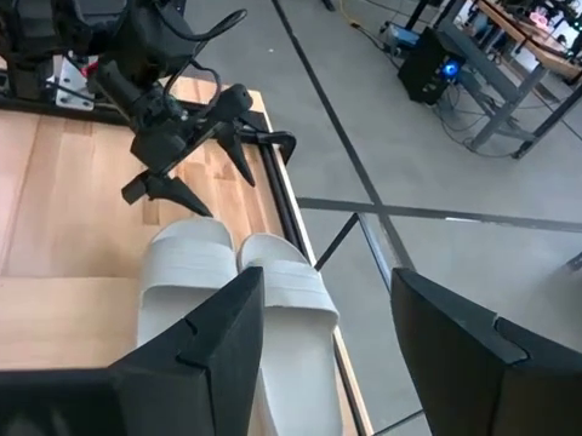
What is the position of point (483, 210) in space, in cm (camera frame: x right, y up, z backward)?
(130.3, 5.3, -264.2)

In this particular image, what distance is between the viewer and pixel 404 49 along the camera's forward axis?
3.951 meters

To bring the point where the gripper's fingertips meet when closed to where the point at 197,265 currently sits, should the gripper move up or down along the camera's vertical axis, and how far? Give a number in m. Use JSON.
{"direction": "down", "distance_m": 0.030}

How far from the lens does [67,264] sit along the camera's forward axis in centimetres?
46.0

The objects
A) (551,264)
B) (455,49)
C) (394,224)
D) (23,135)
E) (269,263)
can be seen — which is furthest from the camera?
(455,49)

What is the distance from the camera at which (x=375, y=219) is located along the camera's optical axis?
2.149 metres

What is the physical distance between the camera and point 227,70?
2595mm

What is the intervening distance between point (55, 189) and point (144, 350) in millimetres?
540

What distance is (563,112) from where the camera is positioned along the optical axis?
3124 mm

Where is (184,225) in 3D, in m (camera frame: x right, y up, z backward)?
(-0.124, -0.009, -0.467)

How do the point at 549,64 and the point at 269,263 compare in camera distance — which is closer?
the point at 269,263

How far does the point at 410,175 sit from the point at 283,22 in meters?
1.898

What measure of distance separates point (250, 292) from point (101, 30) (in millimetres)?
422

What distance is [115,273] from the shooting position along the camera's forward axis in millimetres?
475

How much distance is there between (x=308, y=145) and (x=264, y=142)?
1678mm

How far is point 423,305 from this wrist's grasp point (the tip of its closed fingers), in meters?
0.027

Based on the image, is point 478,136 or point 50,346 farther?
point 478,136

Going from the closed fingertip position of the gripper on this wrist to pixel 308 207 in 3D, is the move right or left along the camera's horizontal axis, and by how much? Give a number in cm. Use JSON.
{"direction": "right", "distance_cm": 7.8}

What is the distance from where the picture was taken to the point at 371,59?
3652mm

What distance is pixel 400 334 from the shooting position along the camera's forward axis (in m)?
0.100

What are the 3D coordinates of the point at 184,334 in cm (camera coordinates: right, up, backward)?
(-1.8, -2.0, -6.6)

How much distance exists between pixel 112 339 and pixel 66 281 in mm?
79

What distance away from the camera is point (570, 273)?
254.0 centimetres

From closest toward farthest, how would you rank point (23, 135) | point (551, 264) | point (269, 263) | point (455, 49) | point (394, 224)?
1. point (269, 263)
2. point (23, 135)
3. point (394, 224)
4. point (551, 264)
5. point (455, 49)

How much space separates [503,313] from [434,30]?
2.395 metres

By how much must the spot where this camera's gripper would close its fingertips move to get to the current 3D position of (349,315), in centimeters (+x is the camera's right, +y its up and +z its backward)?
(23.6, -39.4, -155.9)

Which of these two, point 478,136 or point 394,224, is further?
point 478,136
